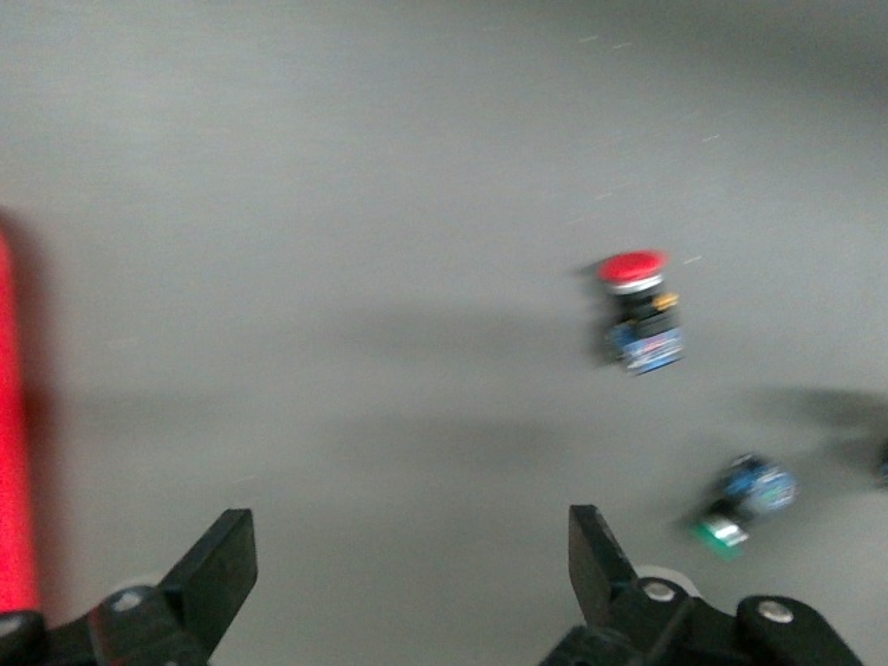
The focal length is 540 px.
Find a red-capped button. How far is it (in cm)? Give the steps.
Location: (630, 267)
Opposite edges: (598, 272), (667, 261)
Apparent span = √((667 − 598)² + (272 − 261)²) = 70 px
Real span ≈ 4.4 cm
Distance = focal length × real span / apparent span = 540 × 4.4 / 70 = 33.9 cm
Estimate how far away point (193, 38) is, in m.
0.295
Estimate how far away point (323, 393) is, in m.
0.359
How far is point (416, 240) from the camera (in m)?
0.344
